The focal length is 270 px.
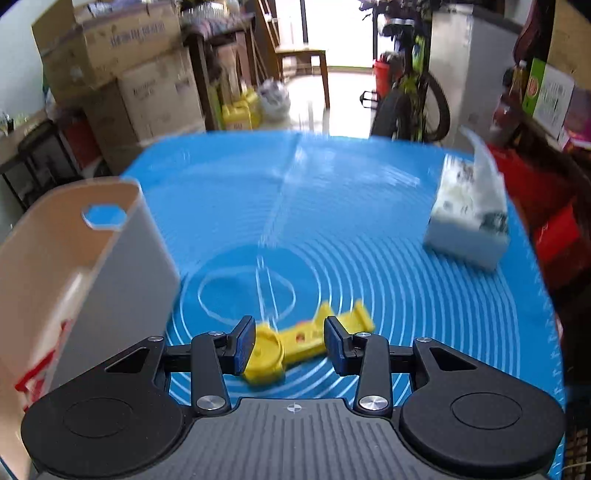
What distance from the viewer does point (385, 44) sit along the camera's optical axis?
2.000 m

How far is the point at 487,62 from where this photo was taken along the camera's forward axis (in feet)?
2.293

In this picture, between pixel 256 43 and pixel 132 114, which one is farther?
pixel 256 43

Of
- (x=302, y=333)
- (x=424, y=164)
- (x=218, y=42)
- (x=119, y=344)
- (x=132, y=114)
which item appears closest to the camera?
(x=119, y=344)

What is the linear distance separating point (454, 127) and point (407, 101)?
0.748 m

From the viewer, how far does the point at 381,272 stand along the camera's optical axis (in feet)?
0.832

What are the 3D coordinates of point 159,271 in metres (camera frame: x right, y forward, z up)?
(-0.111, 0.213, -0.009)

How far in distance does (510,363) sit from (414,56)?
2.738ft

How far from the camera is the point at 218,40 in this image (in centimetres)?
99.2

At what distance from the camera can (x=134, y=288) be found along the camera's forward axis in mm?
175

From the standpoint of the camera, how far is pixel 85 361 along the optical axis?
0.122 meters

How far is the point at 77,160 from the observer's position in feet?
2.400

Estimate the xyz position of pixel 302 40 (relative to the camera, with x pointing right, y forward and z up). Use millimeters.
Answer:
(98, 2108, 2197)

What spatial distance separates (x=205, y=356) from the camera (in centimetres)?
7.9

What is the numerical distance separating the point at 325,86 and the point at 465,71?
0.929 m

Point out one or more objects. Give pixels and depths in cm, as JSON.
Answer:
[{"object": "blue desk mat", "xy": [369, 207], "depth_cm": 31.2}, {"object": "yellow plastic toy", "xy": [296, 343], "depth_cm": 19.9}]

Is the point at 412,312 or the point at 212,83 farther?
the point at 212,83

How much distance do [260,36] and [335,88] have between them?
2.693ft
